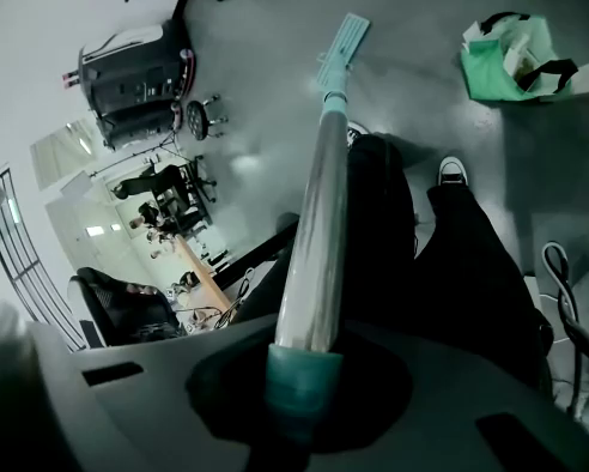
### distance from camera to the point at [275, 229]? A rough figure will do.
160 cm

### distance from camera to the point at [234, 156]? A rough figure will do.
151 cm

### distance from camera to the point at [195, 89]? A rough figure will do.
139 cm

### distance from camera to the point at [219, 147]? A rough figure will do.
161 cm

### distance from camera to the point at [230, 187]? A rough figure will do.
186 cm

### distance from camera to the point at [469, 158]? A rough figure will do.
44 cm

